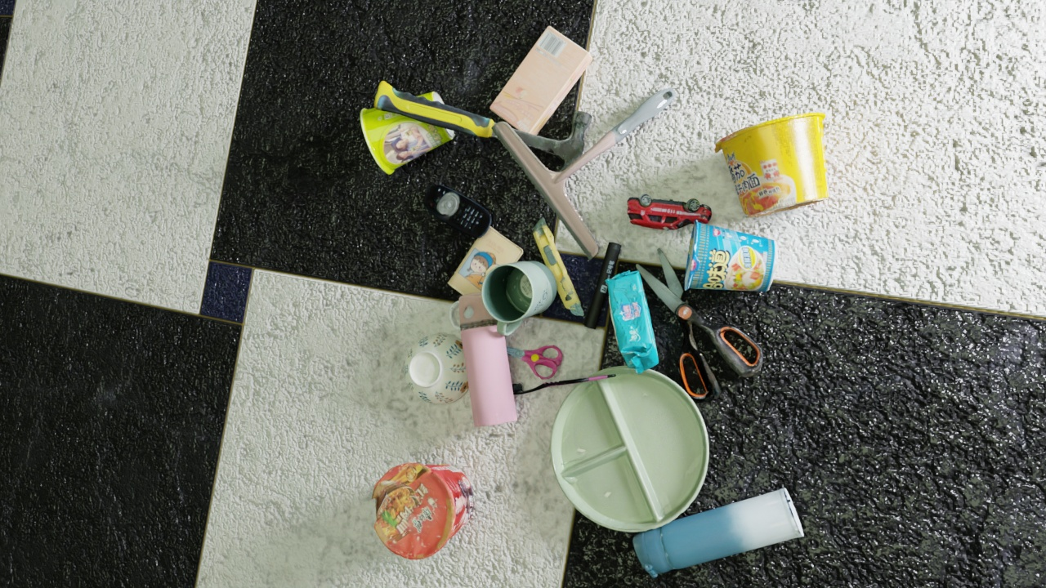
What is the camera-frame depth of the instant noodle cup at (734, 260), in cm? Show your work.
Edge pixels: (687, 256), (775, 256)
Physical size across the line of sight ≈ 11.9 cm
Size in the image = 775 - 687 = 88 px
Focal length ≈ 750 px
Depth = focal length × physical size / size in the image = 750 × 11.9 / 88 = 101.4 cm
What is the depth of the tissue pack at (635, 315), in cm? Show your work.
Edge pixels: (620, 273), (642, 372)
Physical size across the line of sight ≈ 14.1 cm
Size in the image = √((642 - 620)² + (372 - 273)²) = 101 px
Depth = focal length × physical size / size in the image = 750 × 14.1 / 101 = 104.7 cm
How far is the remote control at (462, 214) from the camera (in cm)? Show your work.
Edge pixels: (426, 191), (490, 226)
Physical size across the line of sight ≈ 11.6 cm
Size in the image = √((490 - 426)² + (226 - 191)²) = 73 px
Depth = focal length × physical size / size in the image = 750 × 11.6 / 73 = 119.2 cm
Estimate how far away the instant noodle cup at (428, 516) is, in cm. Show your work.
Edge pixels: (372, 496), (472, 496)
Physical size across the line of sight ≈ 14.9 cm
Size in the image = 472 - 372 = 100 px
Depth = focal length × physical size / size in the image = 750 × 14.9 / 100 = 111.8 cm
